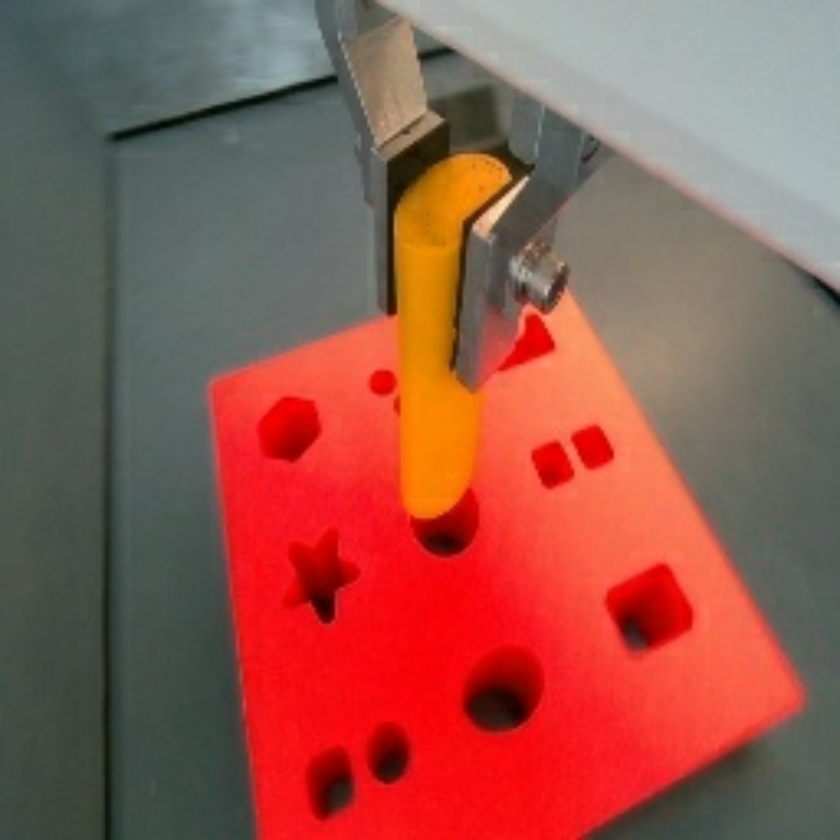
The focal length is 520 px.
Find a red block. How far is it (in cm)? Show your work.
Location: (549, 654)
Edges: (235, 607), (721, 550)
Size in pixels = √((721 - 235)² + (607 - 550)²) = 489 px
Real size ≈ 23.5 cm
Depth = focal length × real size / size in pixels = 520 × 23.5 / 489 = 25.0 cm
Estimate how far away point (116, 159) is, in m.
0.504
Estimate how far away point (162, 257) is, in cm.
43.6
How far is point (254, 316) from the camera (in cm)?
40.1
